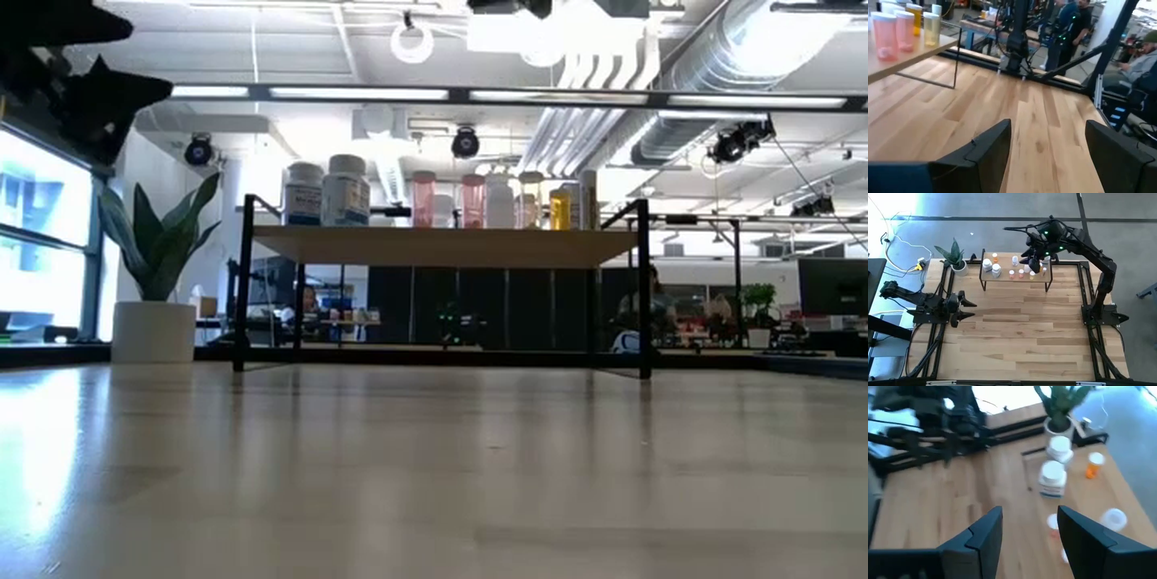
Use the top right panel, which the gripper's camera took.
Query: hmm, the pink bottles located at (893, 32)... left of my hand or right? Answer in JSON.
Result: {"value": "left"}
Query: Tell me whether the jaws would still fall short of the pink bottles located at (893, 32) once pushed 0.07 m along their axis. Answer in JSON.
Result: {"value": true}
